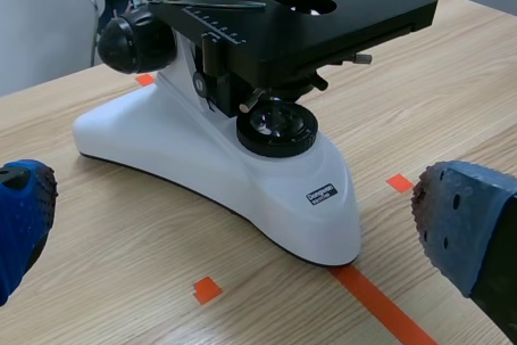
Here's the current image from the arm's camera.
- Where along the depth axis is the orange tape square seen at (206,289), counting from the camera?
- ~34.5 cm
